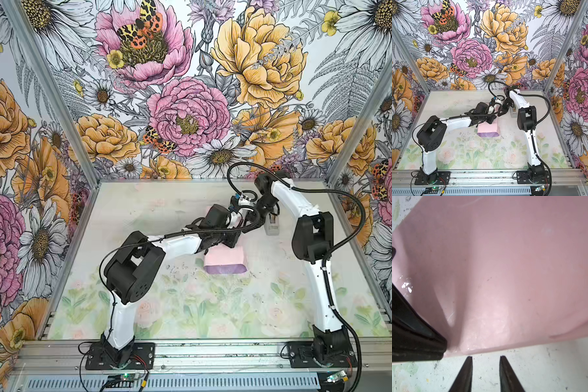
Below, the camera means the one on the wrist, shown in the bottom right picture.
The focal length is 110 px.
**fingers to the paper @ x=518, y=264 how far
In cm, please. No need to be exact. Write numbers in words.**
Eight centimetres

